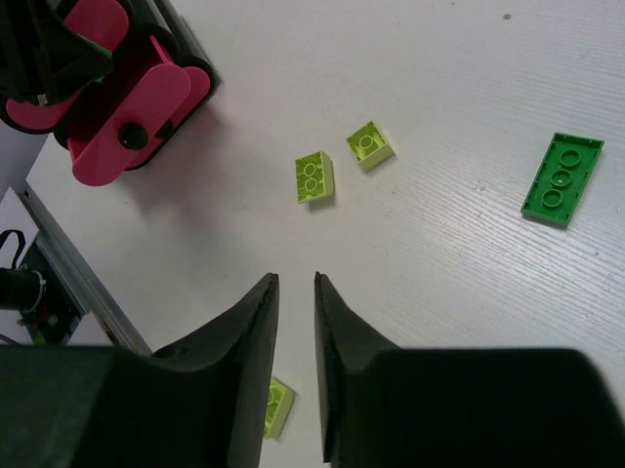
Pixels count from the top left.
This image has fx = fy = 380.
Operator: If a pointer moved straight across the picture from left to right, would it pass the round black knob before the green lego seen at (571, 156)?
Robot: Yes.
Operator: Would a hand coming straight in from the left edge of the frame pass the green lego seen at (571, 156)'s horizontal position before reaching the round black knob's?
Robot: No.
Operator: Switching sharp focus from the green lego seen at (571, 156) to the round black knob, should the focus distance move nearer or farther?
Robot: Farther.
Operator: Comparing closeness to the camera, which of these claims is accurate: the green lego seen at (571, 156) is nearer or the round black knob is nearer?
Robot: The green lego is nearer.
